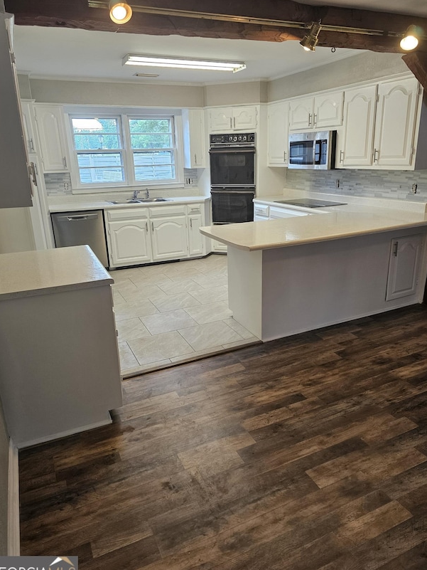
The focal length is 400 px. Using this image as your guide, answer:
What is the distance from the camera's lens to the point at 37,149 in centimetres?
446

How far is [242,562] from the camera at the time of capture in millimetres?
1551

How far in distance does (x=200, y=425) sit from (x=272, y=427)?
41 cm

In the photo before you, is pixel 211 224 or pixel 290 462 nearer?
pixel 290 462

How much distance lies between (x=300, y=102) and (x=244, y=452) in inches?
162

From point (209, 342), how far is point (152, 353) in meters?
0.48

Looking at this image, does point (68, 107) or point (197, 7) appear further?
point (68, 107)

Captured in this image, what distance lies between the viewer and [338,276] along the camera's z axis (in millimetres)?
3524

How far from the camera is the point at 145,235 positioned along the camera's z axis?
216 inches

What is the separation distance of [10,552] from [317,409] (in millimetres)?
1701

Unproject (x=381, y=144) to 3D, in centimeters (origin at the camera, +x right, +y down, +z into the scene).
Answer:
(158, -132, 377)

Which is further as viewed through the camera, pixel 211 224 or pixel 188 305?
pixel 211 224

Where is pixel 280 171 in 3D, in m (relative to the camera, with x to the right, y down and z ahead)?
(0.96, -1.62, 5.68)

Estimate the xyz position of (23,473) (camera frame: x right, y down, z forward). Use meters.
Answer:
(-0.95, 0.94, 2.01)

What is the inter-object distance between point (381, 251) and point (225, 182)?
2698mm

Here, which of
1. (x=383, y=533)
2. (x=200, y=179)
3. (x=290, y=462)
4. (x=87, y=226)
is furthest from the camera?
(x=200, y=179)

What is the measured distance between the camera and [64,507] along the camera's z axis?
5.97ft

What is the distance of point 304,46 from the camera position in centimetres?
262

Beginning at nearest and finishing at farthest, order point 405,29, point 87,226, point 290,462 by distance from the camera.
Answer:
point 290,462 → point 405,29 → point 87,226

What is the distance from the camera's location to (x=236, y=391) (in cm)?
264

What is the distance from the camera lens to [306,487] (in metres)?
1.89

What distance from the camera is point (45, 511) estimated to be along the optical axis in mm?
1801

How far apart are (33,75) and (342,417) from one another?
16.5ft
